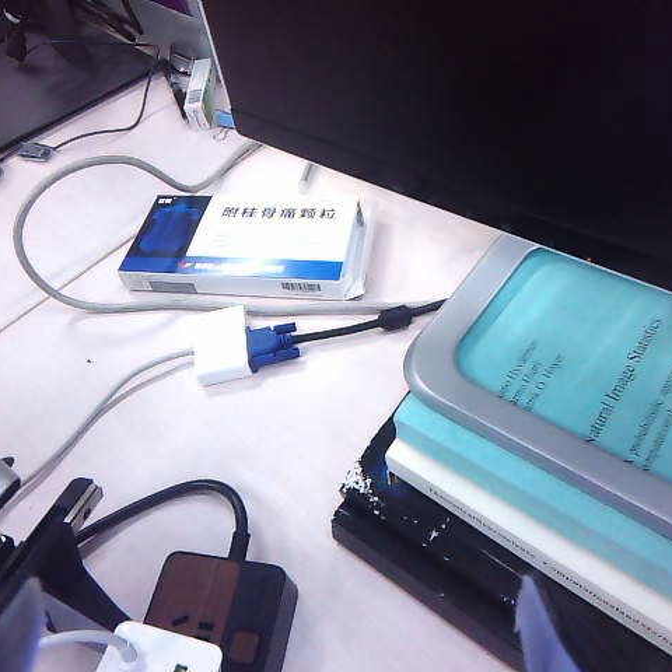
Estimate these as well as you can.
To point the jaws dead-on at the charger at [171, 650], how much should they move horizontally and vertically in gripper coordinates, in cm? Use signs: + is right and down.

-6.0, 15.9

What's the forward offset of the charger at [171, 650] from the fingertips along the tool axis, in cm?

8.8

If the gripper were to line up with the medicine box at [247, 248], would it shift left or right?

left

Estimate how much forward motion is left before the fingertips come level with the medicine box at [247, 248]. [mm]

421

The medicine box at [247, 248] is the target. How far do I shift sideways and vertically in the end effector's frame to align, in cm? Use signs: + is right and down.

-7.7, 13.3

